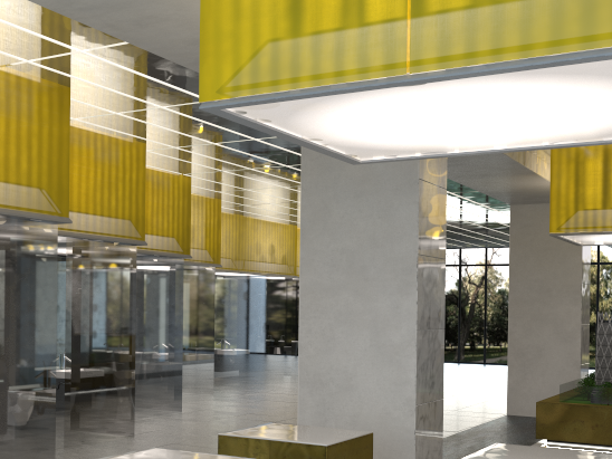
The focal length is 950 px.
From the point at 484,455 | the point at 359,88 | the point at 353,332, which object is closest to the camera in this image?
the point at 359,88

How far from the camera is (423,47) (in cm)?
691

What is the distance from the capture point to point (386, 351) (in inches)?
541

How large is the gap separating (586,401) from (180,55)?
13504 mm

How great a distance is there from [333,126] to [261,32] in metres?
1.45

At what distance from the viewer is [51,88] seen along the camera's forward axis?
1377cm

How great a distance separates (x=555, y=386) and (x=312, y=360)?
545 inches

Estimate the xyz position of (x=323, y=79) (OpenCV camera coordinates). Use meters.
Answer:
(0.09, -1.04, 7.15)

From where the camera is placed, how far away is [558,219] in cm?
2094

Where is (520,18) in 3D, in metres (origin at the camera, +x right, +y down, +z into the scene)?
(1.25, -1.28, 6.71)

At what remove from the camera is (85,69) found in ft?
43.3

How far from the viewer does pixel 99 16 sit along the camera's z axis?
909 centimetres

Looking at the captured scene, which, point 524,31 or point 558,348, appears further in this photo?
point 558,348

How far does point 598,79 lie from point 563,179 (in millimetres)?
14025

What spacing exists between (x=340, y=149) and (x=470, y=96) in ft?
7.55

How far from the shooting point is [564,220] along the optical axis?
823 inches

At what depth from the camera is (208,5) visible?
7528 mm

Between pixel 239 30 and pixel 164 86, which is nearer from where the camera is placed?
pixel 239 30

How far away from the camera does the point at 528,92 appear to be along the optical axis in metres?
7.55

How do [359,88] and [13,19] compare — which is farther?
[13,19]

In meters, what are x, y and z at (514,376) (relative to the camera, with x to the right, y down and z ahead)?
(5.06, 3.82, 26.82)

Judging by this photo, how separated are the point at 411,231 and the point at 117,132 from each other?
6.64 metres

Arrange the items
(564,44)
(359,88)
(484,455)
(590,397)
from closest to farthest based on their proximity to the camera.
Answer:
(564,44)
(359,88)
(484,455)
(590,397)
